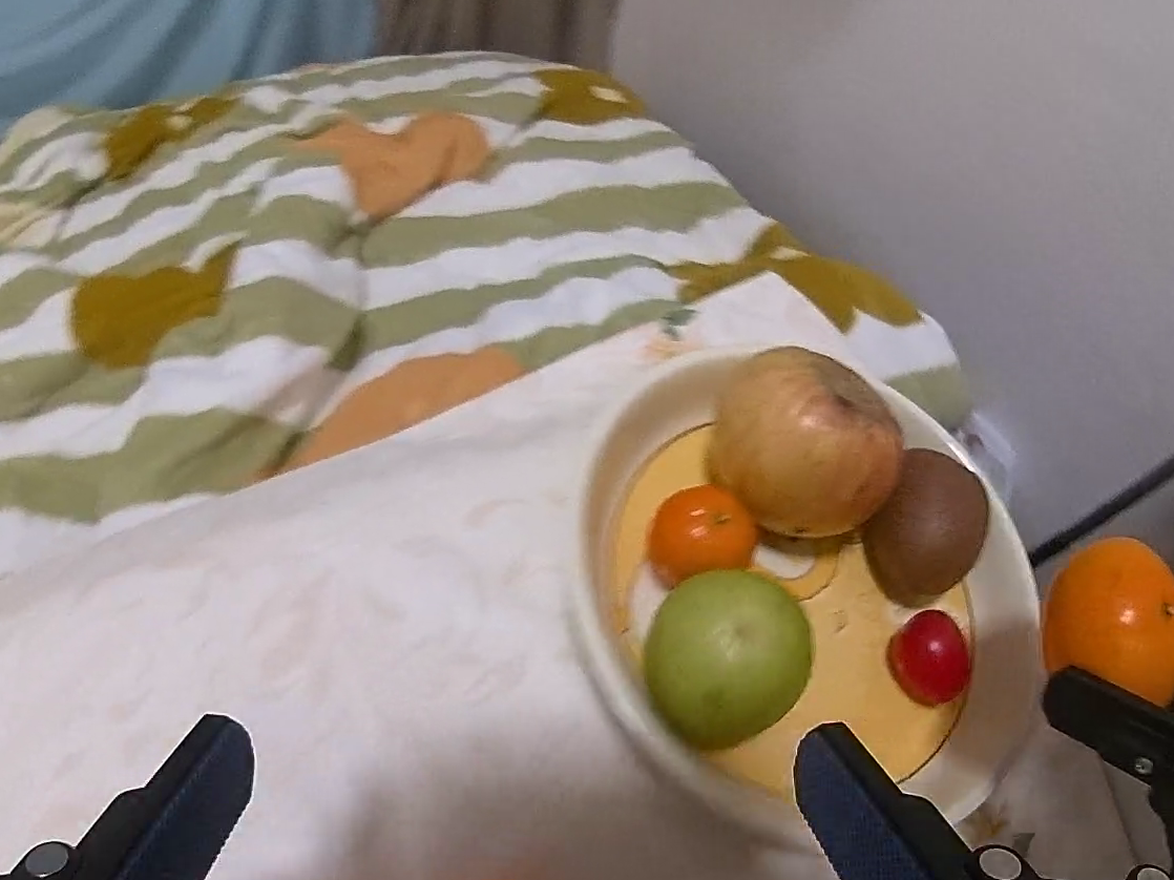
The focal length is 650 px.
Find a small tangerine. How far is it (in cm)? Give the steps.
Location: (703, 530)
Edges: (645, 548), (751, 517)
Apparent size = sqrt((751 - 645)^2 + (548 - 517)^2) = 110 px
Real size ≈ 3.7 cm
Distance from the camera = focal length * real size / apparent size = 650 * 3.7 / 110 = 21.9 cm
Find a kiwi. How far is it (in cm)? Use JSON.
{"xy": [926, 525], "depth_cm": 20.9}
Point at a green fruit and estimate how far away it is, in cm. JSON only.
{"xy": [727, 658], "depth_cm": 16.5}
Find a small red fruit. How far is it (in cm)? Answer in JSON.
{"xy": [931, 658], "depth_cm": 19.5}
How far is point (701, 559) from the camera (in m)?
0.201
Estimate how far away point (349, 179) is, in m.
0.581
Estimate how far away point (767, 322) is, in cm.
30.0
